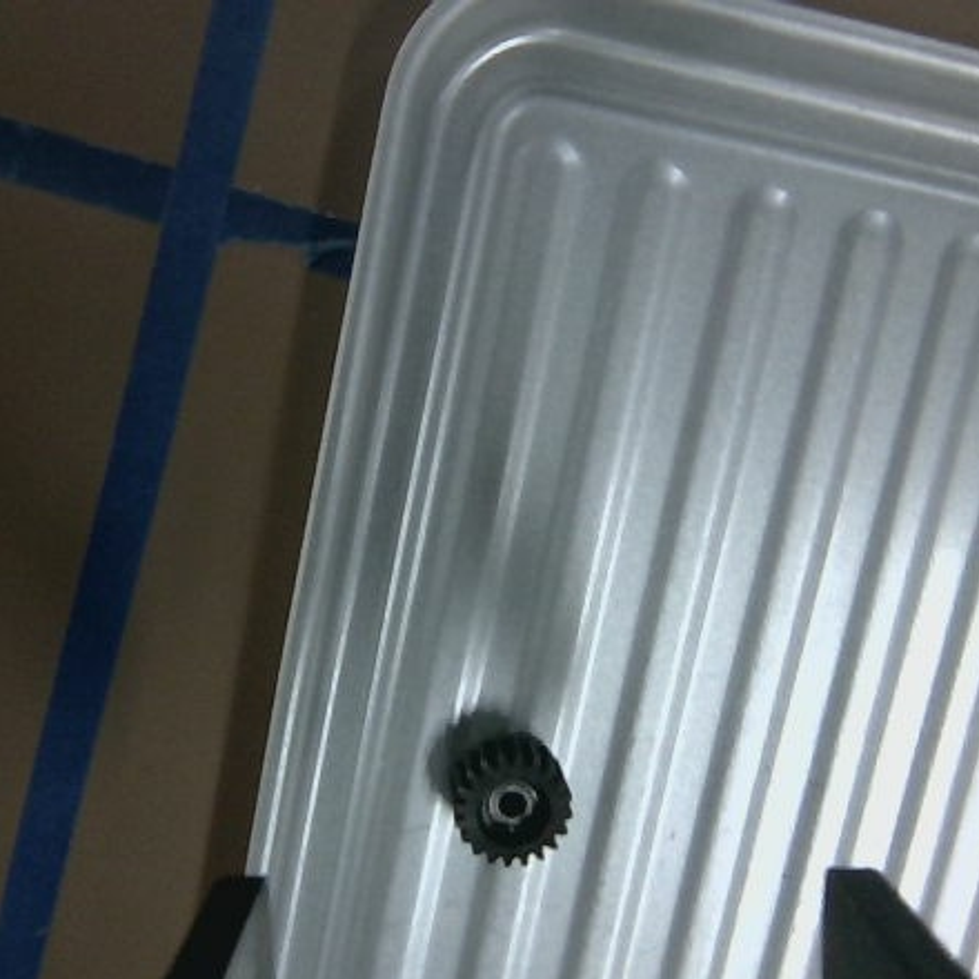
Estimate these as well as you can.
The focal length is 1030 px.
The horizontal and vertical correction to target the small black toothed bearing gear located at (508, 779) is 5 mm left and 13 mm up.
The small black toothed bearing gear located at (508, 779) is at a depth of 182 mm.
